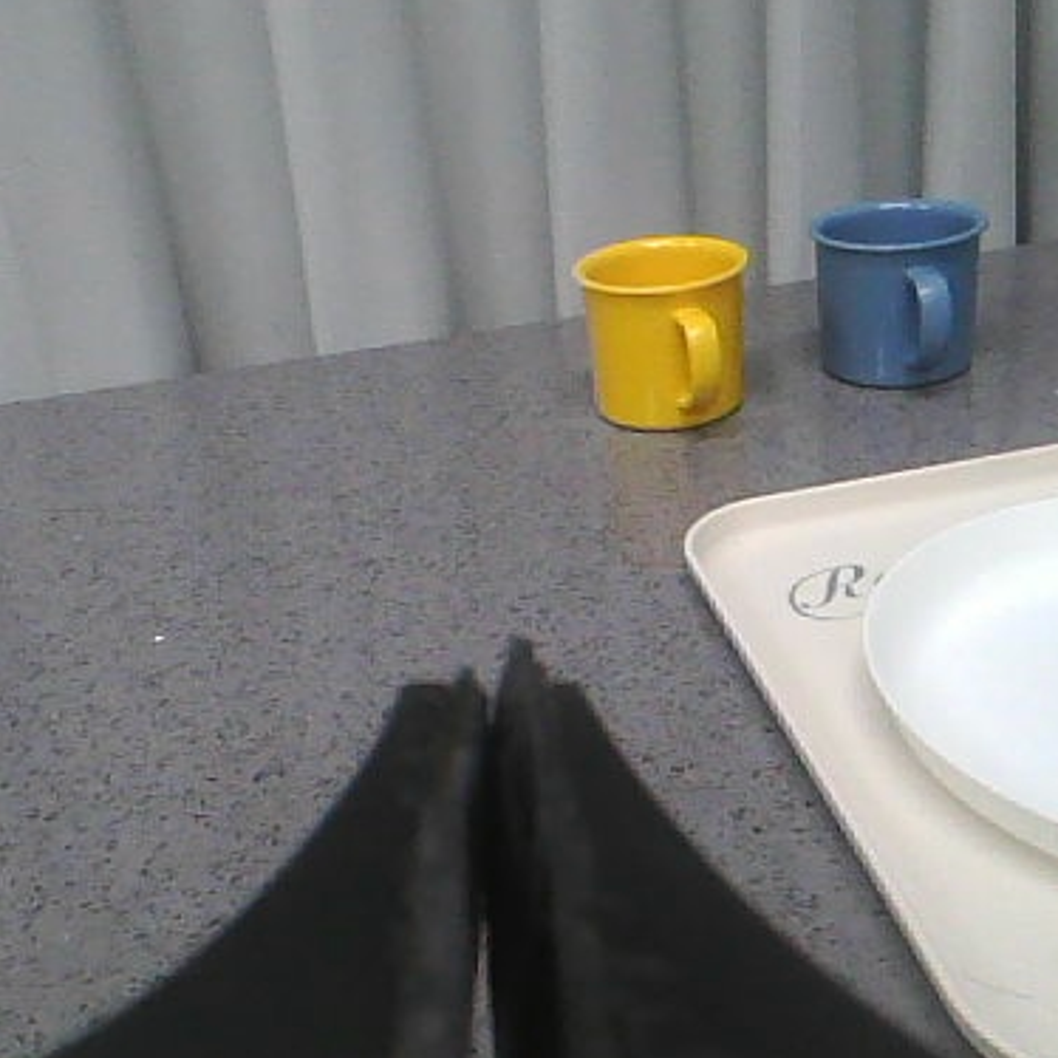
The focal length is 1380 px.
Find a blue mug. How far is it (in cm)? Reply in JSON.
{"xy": [900, 258], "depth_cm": 60.5}
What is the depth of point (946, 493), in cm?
52.5
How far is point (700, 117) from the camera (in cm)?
76.7
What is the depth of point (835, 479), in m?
0.56
